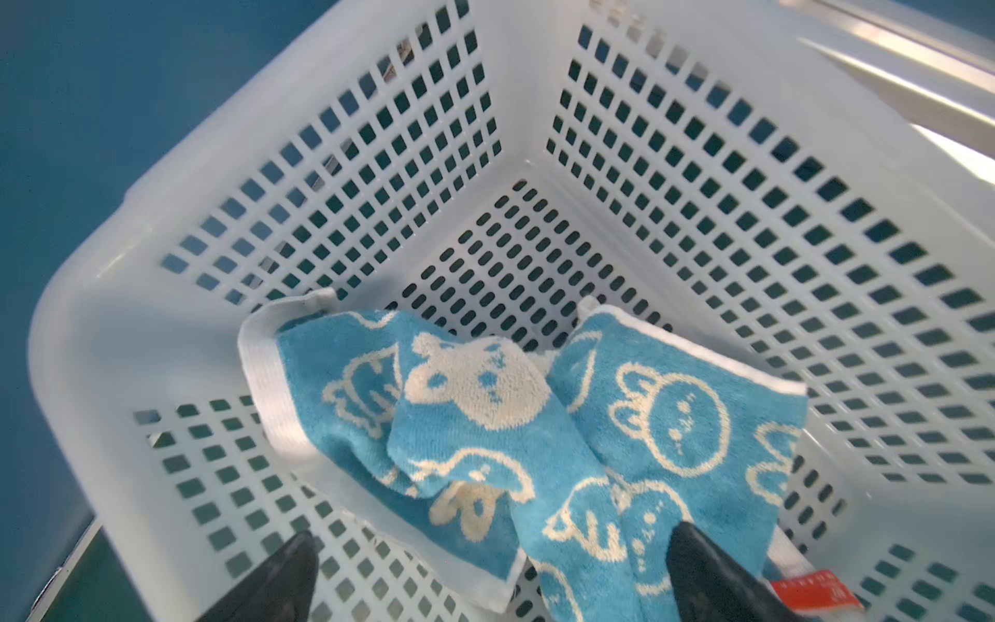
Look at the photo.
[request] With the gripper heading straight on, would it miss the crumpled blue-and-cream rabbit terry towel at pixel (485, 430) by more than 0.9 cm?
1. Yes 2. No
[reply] 1.
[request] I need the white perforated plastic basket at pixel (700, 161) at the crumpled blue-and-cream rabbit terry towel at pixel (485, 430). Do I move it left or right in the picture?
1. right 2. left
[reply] 2.
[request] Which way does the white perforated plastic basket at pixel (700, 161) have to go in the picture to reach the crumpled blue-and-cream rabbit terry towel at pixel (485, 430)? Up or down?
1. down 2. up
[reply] 1.
